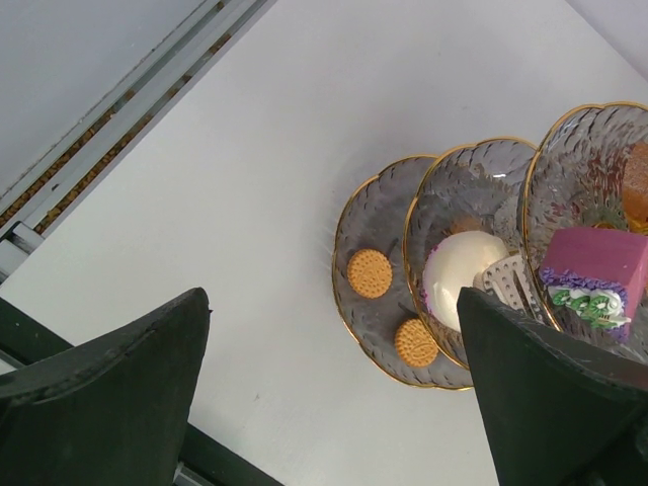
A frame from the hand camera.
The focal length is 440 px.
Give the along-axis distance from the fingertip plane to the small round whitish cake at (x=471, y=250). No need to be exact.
95 mm
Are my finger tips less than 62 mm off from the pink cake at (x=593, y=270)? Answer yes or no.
No
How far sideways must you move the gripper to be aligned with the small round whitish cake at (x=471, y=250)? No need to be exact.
Right 88 mm
